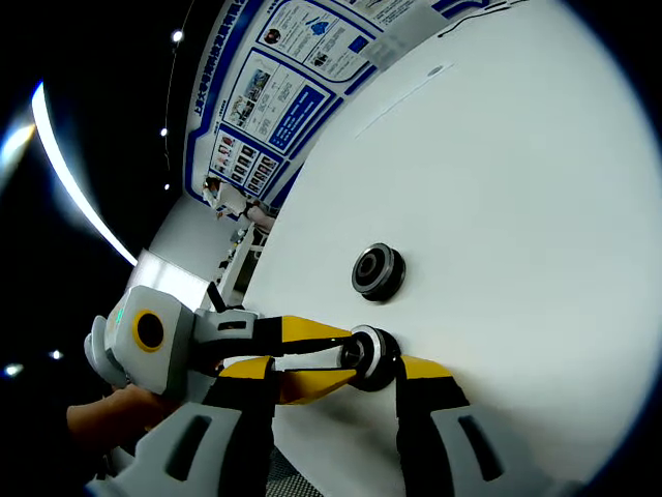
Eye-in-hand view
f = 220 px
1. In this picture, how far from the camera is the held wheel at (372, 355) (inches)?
5 inches
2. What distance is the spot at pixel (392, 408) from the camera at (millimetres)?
107 millimetres
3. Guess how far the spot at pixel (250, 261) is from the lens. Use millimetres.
2047 millimetres
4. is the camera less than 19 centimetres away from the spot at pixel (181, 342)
yes
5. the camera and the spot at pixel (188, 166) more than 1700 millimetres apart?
yes
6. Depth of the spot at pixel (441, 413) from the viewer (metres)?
0.06 metres
